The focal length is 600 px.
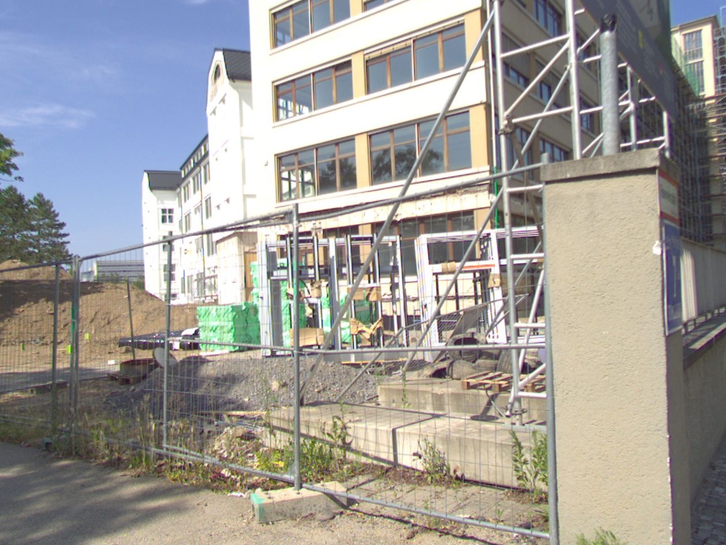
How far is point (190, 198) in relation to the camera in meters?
74.6

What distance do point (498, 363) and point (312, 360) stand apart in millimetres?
4184

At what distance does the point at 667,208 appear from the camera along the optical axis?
2.64 m

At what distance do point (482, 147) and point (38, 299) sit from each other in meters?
19.0

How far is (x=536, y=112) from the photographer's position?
443 centimetres

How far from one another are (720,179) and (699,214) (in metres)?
4.94

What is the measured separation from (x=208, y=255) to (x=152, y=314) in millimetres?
47286

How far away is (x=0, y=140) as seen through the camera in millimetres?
23971

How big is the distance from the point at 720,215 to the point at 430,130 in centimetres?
7155

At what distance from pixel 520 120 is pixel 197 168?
69097 mm

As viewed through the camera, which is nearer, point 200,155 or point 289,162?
point 289,162

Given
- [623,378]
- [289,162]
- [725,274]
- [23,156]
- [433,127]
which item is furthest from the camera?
[725,274]

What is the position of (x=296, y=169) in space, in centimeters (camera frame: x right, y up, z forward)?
(-350, 522, 3091)

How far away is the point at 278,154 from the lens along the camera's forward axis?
103 ft

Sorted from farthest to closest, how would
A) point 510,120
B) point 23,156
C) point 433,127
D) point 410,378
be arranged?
1. point 23,156
2. point 410,378
3. point 433,127
4. point 510,120

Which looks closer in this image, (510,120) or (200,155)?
(510,120)

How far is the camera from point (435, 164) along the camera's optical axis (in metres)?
36.2

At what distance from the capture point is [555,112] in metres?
4.42

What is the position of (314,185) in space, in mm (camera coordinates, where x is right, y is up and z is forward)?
(-2479, 4253, 29999)

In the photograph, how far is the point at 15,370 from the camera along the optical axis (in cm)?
1465

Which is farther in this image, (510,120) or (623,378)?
(623,378)

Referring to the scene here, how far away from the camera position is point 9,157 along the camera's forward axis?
24036mm

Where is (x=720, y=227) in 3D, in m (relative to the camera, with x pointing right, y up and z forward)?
(37.52, 4.61, 66.43)
